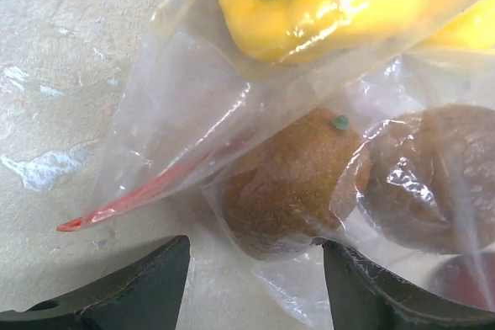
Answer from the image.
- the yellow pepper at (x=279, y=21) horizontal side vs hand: right
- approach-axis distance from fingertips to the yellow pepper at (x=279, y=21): 4.5 centimeters
